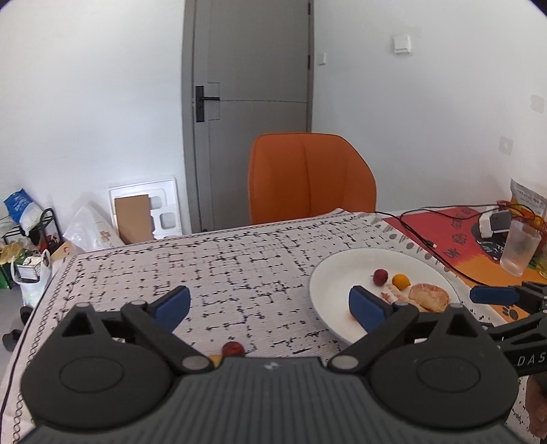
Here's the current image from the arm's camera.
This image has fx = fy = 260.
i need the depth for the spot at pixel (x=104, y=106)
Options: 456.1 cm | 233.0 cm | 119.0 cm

119.0 cm

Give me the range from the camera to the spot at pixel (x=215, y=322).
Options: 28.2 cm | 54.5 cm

28.2 cm

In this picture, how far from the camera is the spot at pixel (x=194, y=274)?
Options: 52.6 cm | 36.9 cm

36.9 cm

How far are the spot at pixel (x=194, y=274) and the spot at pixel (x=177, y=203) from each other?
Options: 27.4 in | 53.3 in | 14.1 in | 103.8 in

53.3 in

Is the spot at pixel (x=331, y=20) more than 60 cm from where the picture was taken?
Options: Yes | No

Yes

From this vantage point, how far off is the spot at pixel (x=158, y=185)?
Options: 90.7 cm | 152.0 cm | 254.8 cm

152.0 cm

